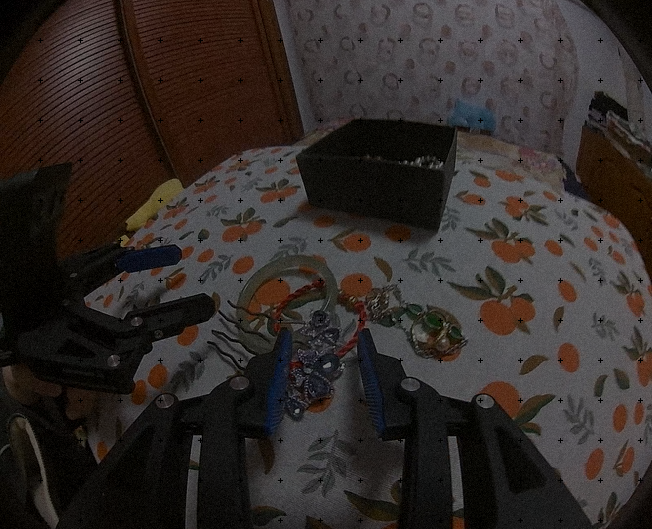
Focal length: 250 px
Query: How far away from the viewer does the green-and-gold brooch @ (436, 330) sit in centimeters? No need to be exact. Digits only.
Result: 13
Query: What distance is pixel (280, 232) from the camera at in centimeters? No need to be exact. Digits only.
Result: 23
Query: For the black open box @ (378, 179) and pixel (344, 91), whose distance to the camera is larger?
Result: pixel (344, 91)
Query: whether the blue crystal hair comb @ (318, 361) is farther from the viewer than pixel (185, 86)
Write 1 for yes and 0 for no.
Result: 0
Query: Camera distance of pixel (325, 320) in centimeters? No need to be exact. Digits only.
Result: 15
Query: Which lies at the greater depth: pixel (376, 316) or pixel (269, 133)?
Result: pixel (269, 133)
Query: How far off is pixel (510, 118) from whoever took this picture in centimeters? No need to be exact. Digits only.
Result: 121
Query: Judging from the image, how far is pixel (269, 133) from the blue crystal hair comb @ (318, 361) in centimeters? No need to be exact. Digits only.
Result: 129
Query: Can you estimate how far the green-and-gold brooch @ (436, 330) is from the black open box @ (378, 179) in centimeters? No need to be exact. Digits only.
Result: 12
